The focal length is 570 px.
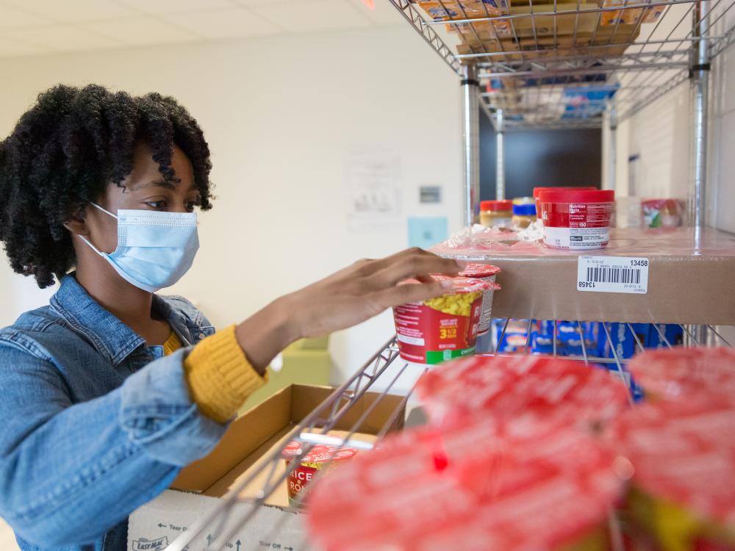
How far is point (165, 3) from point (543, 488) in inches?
151

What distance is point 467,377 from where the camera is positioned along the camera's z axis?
0.58m

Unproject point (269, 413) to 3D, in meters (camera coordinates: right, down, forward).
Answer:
(-0.26, 0.37, 1.51)

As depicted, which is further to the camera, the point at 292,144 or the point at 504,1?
the point at 292,144

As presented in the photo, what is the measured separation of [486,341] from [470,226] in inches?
16.5

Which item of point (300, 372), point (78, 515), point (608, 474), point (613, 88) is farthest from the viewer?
point (300, 372)

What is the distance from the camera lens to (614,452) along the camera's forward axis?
41cm

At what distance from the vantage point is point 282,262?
14.9ft

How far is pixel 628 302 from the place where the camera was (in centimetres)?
85

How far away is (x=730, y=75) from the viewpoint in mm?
1286

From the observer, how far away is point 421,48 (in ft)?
13.3

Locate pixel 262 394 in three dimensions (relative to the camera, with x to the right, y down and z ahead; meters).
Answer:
(-0.72, 0.81, 3.88)

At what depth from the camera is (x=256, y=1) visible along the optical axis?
3506 millimetres

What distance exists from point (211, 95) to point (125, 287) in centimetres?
358

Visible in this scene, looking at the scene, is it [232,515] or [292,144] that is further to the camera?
[292,144]

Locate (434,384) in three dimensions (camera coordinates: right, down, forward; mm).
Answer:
(68, 110, 572)

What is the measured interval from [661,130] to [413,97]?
233cm

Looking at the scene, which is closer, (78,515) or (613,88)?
(78,515)

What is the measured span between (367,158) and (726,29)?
3.06 meters

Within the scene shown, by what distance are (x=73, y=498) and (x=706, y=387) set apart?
68cm

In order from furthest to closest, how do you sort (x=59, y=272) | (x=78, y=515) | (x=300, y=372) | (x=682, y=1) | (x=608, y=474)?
(x=300, y=372)
(x=59, y=272)
(x=682, y=1)
(x=78, y=515)
(x=608, y=474)

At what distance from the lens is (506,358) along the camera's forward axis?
624mm

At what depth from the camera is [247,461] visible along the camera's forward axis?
1.36 metres
